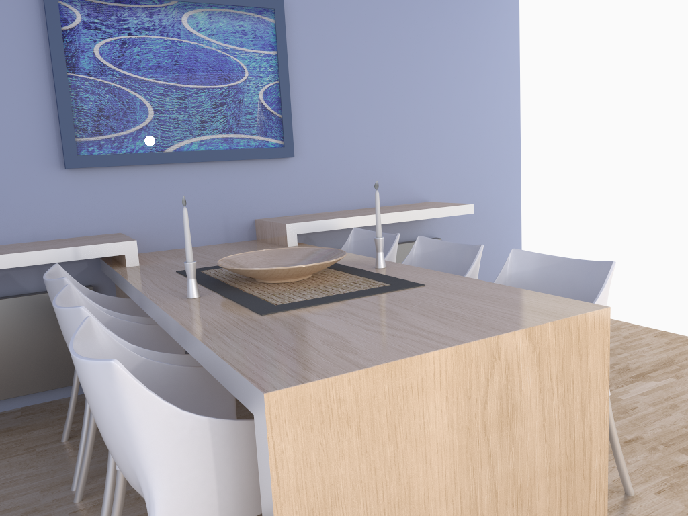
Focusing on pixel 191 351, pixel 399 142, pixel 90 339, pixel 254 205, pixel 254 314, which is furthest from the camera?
pixel 399 142

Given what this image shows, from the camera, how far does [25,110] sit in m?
2.92

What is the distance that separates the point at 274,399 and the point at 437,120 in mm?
3324

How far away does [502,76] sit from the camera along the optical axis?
438cm

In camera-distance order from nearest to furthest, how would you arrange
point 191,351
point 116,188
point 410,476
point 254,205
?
point 410,476
point 191,351
point 116,188
point 254,205

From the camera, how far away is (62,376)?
120 inches

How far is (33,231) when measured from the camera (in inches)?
118

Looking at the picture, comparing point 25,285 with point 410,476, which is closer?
point 410,476

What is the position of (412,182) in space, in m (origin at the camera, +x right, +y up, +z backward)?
(0.47, 0.52, -4.09)

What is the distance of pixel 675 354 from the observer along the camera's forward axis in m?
3.28

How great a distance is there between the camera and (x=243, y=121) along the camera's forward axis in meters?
3.39

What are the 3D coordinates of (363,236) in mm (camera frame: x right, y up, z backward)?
(103, 114, -3215)

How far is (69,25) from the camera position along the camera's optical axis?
2910mm

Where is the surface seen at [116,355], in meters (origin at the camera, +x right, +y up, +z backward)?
(-0.60, -0.26, -1.57)

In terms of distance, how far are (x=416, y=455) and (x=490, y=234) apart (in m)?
3.35

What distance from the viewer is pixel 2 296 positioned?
2957 millimetres

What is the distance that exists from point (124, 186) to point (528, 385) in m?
2.45

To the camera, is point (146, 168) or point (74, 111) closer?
point (74, 111)

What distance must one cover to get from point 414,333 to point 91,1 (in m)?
2.51

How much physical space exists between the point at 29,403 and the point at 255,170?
1740mm

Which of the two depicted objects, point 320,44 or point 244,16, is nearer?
point 244,16

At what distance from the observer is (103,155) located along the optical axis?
3046mm

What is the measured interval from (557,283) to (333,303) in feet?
2.74
